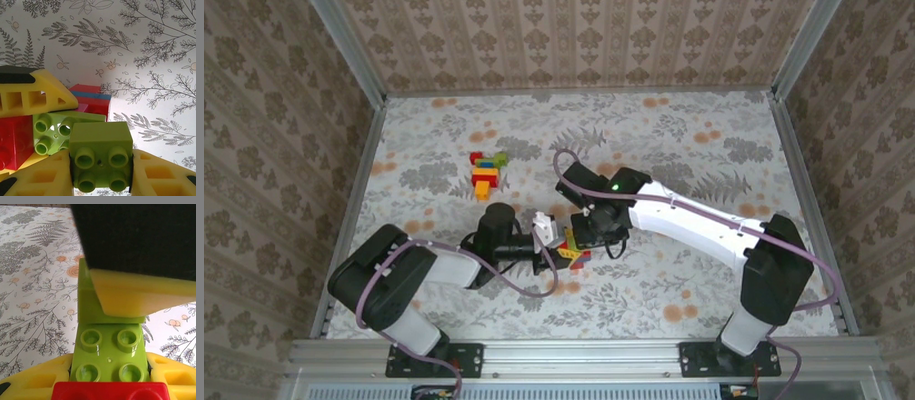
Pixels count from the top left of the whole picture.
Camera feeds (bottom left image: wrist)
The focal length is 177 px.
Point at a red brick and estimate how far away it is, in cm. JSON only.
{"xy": [111, 395], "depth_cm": 5.2}
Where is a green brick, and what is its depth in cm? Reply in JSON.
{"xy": [111, 354], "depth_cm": 7.5}
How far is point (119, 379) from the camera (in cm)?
6.5
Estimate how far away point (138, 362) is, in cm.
7.3
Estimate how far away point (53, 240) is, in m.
0.395
